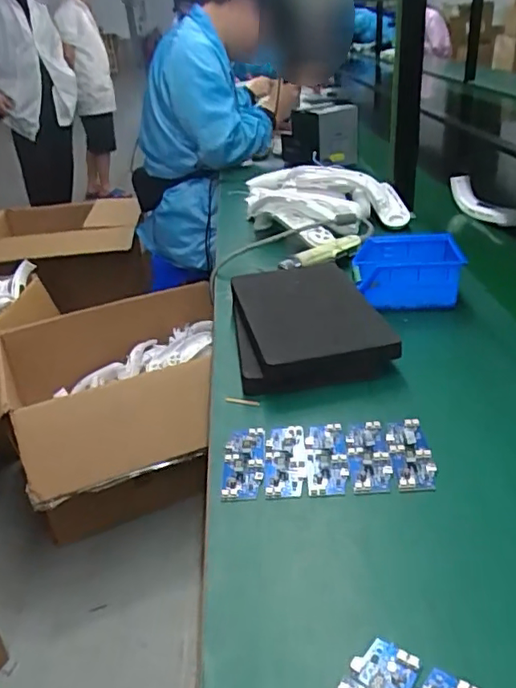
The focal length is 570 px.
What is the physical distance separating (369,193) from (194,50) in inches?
28.72

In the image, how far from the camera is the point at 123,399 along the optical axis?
1.301 meters

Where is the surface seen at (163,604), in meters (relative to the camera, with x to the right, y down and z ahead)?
(-0.205, 0.565, 1.229)

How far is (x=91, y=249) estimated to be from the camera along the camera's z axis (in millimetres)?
2051

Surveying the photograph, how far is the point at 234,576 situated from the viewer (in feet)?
1.396

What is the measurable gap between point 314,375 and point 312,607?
0.267 m

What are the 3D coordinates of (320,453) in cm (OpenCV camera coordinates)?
(5.9, 10.2, 52.7)

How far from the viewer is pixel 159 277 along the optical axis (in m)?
1.890

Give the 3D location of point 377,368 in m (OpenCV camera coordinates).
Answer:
(0.132, 0.028, 0.622)

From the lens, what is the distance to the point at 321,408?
59.1 cm

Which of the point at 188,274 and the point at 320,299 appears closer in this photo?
the point at 320,299

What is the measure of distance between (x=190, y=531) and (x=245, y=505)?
984 mm

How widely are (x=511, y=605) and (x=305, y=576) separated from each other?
14.2 cm

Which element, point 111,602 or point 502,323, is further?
point 111,602

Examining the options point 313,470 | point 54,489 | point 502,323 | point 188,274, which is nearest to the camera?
point 313,470

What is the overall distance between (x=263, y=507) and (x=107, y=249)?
1.711 metres

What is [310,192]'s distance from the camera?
1.133 meters

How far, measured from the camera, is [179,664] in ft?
3.701

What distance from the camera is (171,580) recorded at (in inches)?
50.10

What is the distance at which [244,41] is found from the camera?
1.528 m

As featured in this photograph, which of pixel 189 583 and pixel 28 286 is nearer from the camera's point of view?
pixel 189 583

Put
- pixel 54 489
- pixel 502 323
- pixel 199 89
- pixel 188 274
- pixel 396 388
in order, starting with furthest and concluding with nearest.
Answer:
pixel 188 274
pixel 199 89
pixel 54 489
pixel 502 323
pixel 396 388

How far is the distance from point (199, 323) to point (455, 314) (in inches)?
40.33
